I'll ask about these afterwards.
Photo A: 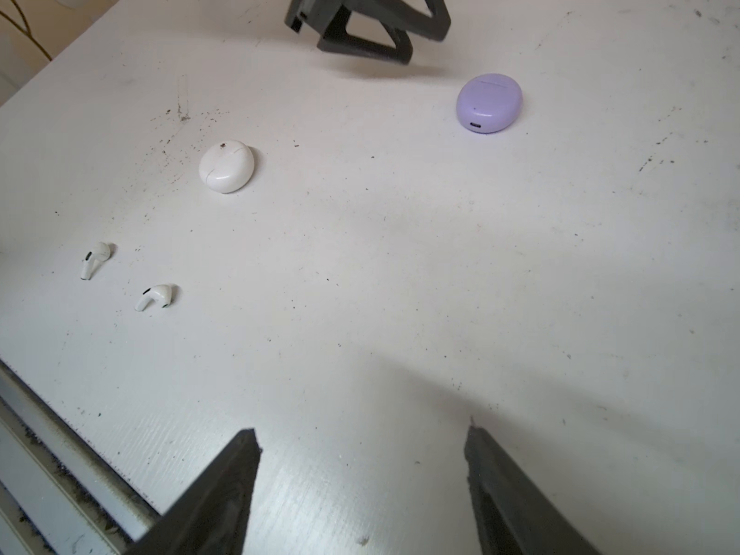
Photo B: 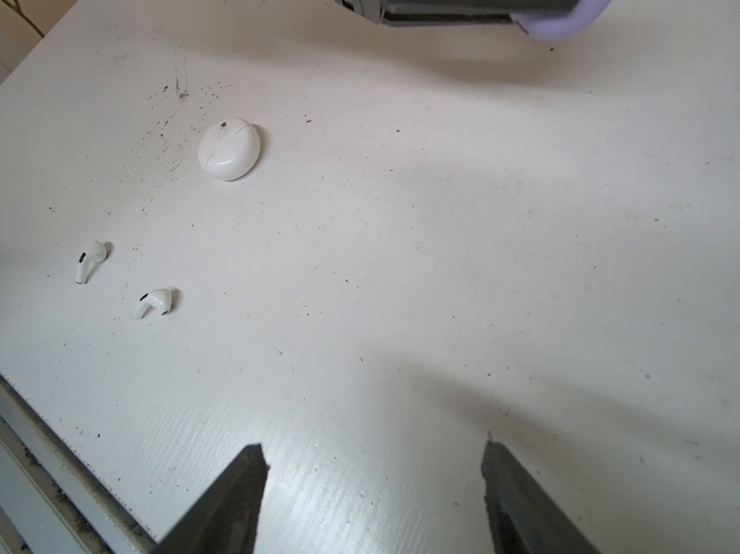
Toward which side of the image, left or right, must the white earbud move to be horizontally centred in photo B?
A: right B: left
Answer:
A
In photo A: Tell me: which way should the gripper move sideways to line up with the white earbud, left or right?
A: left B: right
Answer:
A
